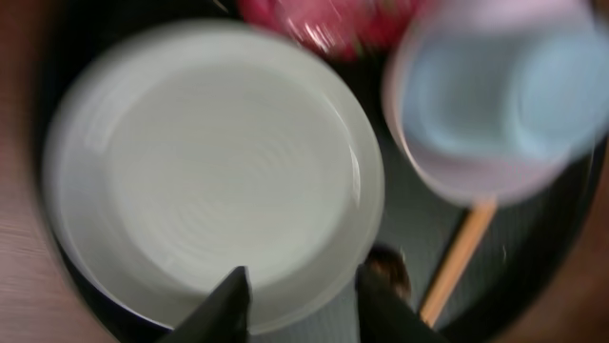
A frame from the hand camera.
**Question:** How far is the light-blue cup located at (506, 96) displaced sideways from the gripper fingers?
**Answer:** From here, 8.5 centimeters right.

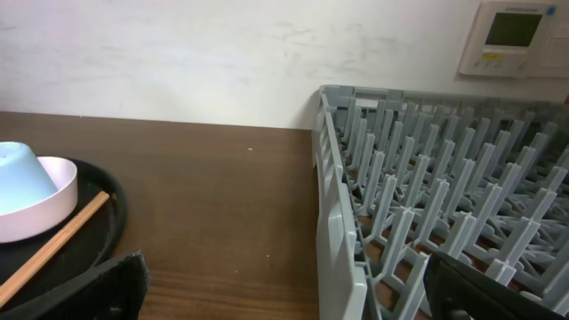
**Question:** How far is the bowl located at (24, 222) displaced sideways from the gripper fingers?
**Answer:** From here, 26.6 centimeters left.

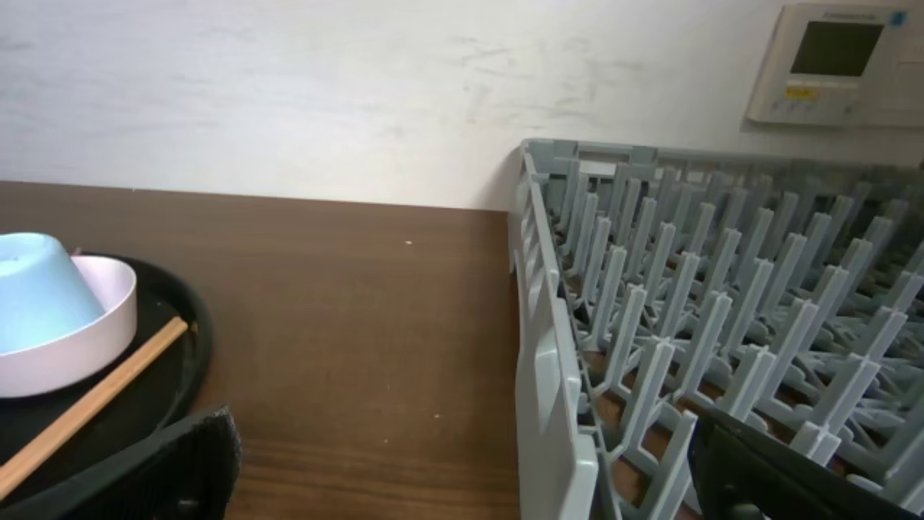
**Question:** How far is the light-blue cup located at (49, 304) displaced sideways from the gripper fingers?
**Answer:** From here, 26.7 centimeters left.

